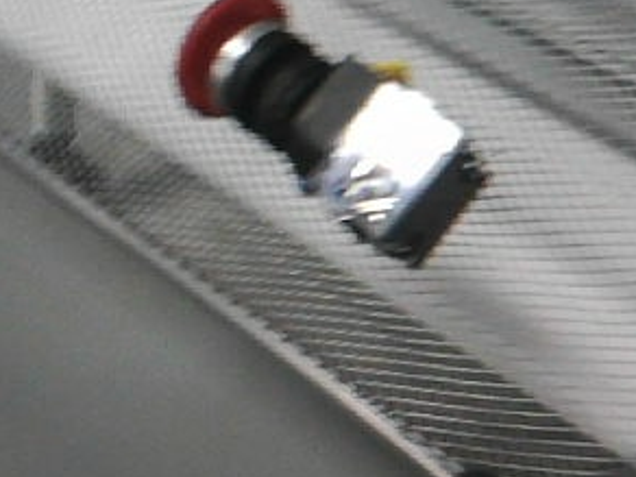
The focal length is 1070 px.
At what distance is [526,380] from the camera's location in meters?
0.340

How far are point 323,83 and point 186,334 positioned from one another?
1.013 m

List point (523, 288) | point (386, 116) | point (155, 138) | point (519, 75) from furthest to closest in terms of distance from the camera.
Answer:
point (155, 138) > point (519, 75) > point (523, 288) > point (386, 116)

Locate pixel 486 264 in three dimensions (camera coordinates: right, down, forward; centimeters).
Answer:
(5.7, 0.9, 35.7)

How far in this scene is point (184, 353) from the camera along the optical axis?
4.089 feet

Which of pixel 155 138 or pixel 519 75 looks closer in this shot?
pixel 519 75

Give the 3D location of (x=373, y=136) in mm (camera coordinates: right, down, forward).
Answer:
(13, -24, 254)

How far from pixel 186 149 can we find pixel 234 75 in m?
0.143

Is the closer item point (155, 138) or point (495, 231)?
point (495, 231)

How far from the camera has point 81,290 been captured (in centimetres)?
131.9

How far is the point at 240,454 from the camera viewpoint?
3.868 ft

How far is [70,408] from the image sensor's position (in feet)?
4.152

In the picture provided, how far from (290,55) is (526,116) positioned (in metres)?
0.129

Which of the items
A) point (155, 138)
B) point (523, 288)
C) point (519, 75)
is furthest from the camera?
point (155, 138)

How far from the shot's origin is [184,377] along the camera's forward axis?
1.236 metres

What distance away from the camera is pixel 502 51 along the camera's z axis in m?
0.384

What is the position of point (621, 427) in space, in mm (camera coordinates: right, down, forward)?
(94, 59, 324)

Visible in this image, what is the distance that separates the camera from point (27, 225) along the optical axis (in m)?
1.379

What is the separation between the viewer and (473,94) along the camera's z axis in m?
0.381

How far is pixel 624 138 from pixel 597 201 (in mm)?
25

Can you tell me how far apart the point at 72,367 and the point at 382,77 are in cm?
108.4
